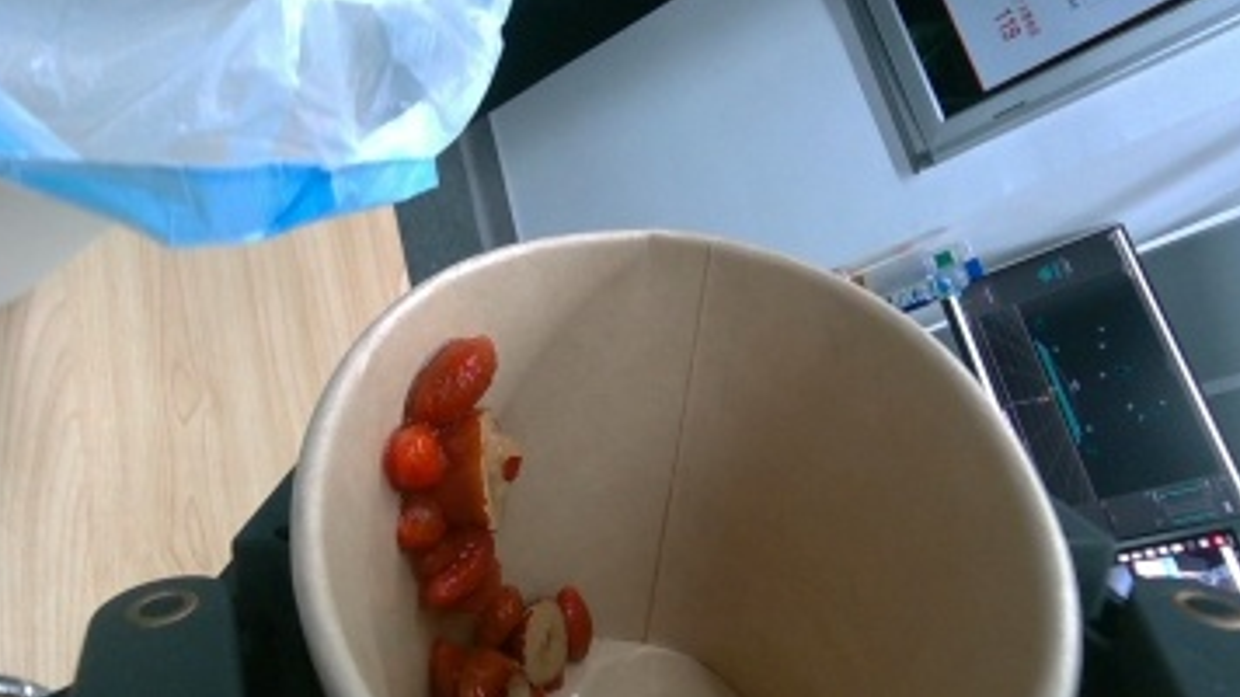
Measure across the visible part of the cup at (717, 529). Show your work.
Real size ≈ 7.1 cm
Opposite edges: (294, 529), (1057, 529)
Size in the image = 1057 − 294 = 763 px
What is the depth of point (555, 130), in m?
1.74
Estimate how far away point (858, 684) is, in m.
0.10
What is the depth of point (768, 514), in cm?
11.9
